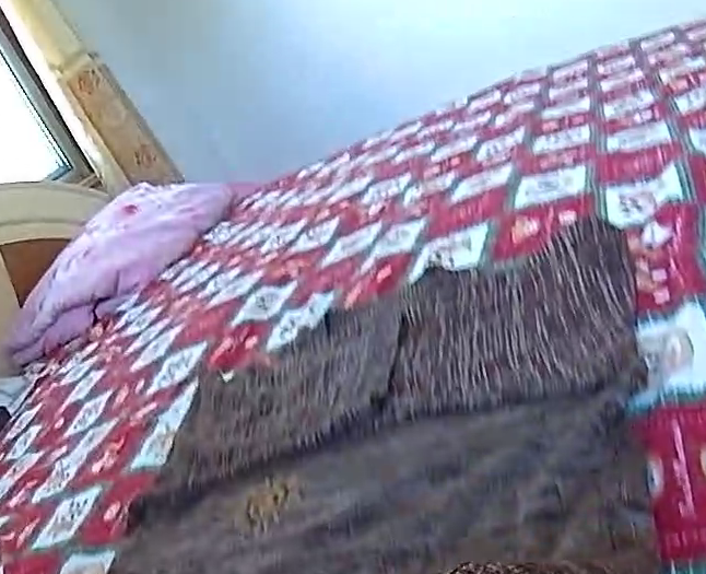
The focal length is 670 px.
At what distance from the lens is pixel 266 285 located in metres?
0.890

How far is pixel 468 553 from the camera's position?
0.285 metres

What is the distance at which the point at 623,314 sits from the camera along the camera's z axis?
382 millimetres

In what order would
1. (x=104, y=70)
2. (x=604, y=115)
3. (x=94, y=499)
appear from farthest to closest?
(x=104, y=70)
(x=604, y=115)
(x=94, y=499)

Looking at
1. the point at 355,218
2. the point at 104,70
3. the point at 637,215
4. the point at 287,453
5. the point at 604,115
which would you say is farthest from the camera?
the point at 104,70

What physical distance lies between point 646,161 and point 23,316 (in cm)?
147.7

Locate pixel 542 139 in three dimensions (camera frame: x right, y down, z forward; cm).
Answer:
(24.2, -20.3, 85.3)

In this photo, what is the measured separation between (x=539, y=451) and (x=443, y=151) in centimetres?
83.1

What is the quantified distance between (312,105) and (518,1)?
84.3cm

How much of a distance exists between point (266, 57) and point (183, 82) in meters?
0.367

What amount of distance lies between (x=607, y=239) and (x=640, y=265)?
3.0 cm

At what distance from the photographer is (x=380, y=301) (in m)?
0.616

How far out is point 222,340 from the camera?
79.5cm

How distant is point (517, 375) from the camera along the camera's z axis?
0.389 m

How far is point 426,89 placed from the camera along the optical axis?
7.761 feet

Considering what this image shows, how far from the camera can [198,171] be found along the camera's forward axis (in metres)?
2.522

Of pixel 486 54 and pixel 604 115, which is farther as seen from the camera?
pixel 486 54

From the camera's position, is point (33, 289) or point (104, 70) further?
point (104, 70)

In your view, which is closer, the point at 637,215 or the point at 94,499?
the point at 637,215

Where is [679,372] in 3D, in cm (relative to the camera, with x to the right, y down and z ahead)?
(17.0, 3.9, 32.1)

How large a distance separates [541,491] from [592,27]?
7.240ft

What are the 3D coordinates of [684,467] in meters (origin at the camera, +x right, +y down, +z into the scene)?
(0.147, 0.075, 0.263)

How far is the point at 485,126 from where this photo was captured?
1.125 m
